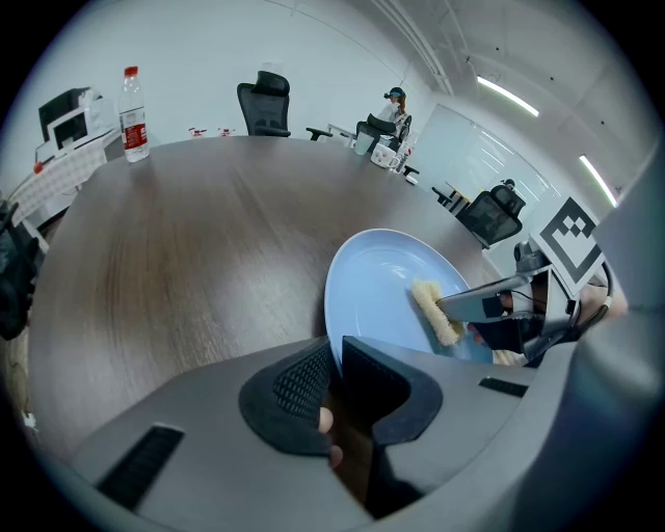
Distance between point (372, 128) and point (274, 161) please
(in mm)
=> 1926 mm
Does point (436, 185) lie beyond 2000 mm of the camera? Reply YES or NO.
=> YES
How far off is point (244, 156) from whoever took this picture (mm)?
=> 301 mm
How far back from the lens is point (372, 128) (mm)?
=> 1526 mm
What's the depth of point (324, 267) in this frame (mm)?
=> 181 mm
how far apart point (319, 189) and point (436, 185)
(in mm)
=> 4668 mm
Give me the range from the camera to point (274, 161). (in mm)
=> 325 mm
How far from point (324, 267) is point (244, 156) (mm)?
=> 349 mm
